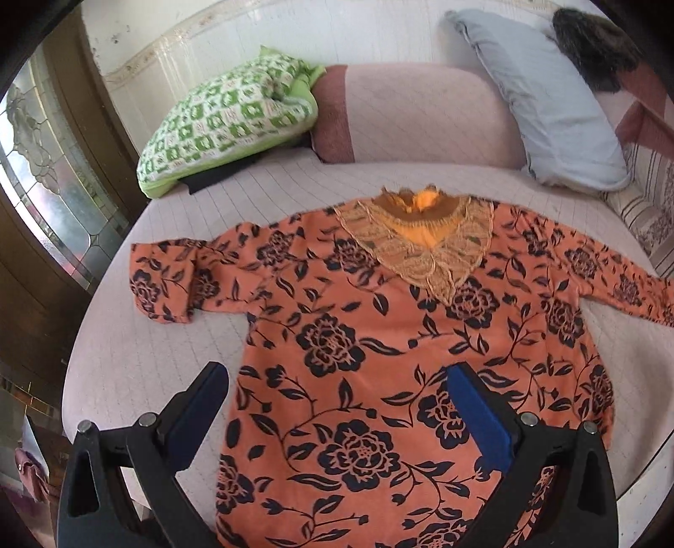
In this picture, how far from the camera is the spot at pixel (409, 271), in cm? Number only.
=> 29.3
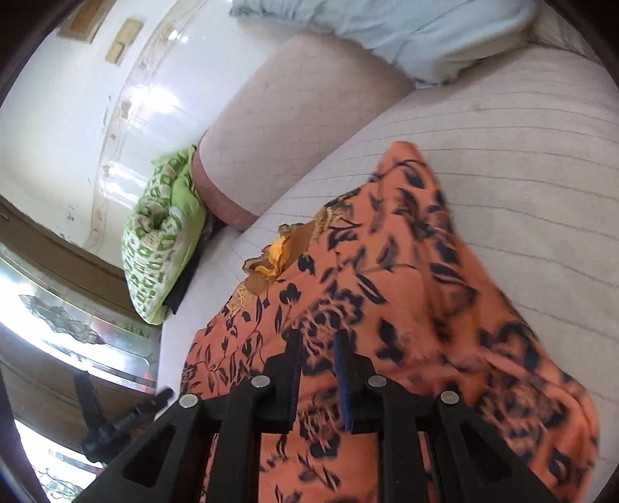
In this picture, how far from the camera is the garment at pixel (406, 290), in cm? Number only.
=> 13.8
